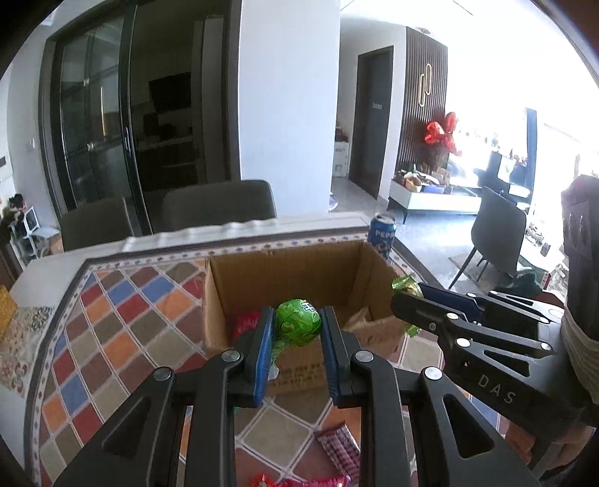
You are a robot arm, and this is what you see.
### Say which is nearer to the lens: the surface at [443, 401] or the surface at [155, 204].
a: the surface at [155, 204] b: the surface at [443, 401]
b

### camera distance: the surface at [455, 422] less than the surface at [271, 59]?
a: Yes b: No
a

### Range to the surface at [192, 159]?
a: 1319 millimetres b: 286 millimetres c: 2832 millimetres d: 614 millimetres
c

